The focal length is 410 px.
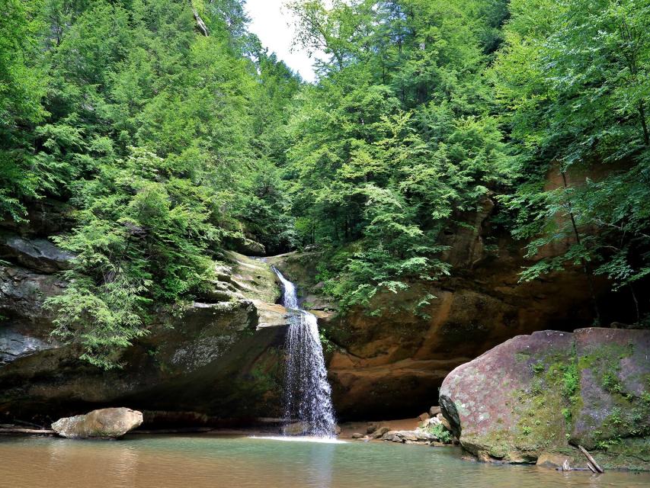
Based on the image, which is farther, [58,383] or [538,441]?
[58,383]

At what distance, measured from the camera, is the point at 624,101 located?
849cm

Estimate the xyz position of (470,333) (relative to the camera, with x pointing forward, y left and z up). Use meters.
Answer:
(15.51, -5.47, -3.37)

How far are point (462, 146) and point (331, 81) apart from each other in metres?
7.07

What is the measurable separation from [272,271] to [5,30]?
11300 millimetres

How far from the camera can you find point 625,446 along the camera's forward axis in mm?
7796

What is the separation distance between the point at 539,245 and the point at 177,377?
1150 centimetres

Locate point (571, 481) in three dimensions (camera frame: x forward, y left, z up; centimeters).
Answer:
(663, -393, -380)

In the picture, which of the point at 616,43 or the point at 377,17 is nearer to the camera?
the point at 616,43

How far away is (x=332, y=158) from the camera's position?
16.1 m

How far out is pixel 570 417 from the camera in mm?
8616

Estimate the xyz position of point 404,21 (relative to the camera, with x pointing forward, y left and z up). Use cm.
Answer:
(1900, -366, 1028)

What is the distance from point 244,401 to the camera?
48.4 feet

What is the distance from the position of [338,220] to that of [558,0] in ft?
34.6

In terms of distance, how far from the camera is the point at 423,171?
46.9 feet

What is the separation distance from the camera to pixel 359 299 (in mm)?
14204

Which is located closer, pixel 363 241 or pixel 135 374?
pixel 135 374

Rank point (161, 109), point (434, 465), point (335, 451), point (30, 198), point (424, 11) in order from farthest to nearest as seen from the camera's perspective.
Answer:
1. point (424, 11)
2. point (161, 109)
3. point (30, 198)
4. point (335, 451)
5. point (434, 465)

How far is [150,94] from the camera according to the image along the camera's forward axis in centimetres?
1696

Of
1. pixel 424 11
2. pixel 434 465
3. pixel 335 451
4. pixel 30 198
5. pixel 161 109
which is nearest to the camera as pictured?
pixel 434 465

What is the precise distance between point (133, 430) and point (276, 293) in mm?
6654

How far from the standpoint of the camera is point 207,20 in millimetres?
30874

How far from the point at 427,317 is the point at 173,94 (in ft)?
47.2
